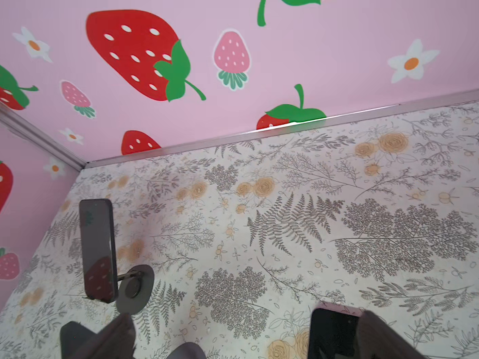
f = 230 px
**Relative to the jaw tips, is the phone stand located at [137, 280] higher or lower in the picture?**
higher

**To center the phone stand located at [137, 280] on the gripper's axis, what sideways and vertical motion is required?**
20.4 cm to the left; 23.3 cm down

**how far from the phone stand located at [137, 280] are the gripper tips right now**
approximately 39.9 cm

